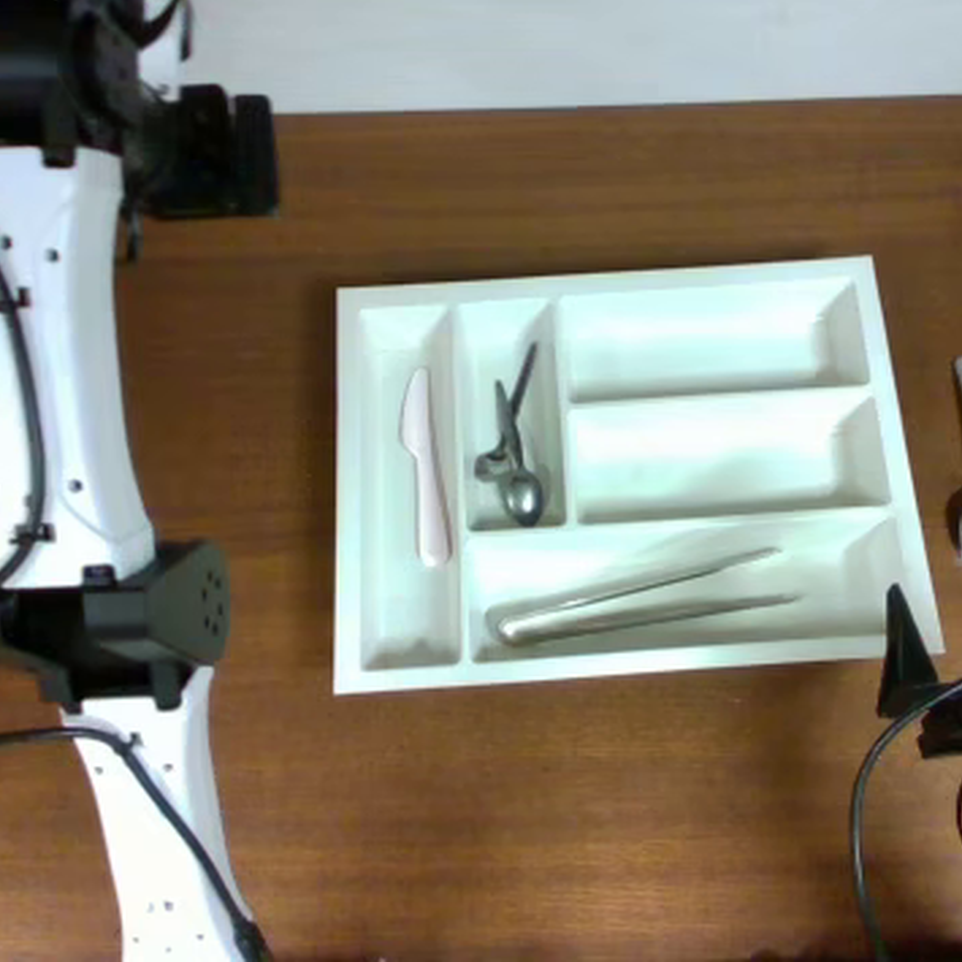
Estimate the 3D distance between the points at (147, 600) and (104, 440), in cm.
7.0
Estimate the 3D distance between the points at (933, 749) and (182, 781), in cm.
42.1
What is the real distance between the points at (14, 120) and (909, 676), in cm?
53.0
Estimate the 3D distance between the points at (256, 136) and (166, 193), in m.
0.061
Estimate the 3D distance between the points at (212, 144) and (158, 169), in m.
0.048
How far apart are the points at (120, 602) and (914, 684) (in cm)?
43.1
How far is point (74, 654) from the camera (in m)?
0.579
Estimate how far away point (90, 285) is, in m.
0.510
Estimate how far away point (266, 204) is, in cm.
68.6
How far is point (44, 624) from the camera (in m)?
0.573
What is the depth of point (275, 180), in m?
0.686
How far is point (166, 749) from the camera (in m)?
0.606
